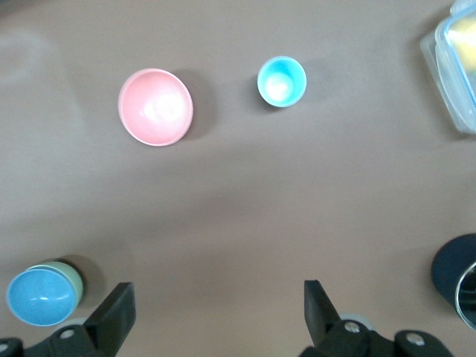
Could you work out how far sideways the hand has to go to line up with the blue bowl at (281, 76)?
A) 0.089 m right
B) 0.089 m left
A)
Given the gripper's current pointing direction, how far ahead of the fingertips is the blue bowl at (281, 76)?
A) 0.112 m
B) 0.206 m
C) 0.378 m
C)
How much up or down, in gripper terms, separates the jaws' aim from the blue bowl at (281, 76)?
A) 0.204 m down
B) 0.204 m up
B)
